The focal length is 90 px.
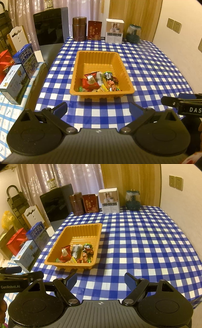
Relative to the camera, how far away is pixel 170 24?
0.518m

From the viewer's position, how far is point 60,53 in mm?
554

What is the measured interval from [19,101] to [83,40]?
2.375 ft

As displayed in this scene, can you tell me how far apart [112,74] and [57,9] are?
0.775 m

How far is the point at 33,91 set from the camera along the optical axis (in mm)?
733

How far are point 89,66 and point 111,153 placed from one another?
0.461m

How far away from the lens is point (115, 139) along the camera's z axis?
0.166 feet

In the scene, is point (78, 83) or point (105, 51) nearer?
point (78, 83)

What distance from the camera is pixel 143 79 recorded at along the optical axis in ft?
1.434

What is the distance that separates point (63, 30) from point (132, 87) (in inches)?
32.86

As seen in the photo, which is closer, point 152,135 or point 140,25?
point 152,135

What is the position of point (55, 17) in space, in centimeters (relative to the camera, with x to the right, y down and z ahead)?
(-40.3, -58.2, 67.1)

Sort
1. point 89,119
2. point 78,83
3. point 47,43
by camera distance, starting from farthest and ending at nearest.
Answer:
point 47,43
point 78,83
point 89,119

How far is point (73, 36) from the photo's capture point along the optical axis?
2.240 ft

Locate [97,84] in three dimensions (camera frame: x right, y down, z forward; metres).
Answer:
(-0.005, 0.017, 0.356)

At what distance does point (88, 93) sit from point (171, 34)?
0.817m

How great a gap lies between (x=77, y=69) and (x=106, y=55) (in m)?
0.191

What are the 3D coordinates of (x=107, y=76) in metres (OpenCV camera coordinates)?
(0.039, -0.016, 0.415)

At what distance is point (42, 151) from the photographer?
3.5 centimetres

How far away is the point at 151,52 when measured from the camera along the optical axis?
66.3 centimetres

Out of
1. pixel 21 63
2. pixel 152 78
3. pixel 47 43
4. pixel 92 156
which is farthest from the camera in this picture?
pixel 47 43

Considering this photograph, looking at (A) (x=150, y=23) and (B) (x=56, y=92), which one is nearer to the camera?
(B) (x=56, y=92)

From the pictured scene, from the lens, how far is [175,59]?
555mm
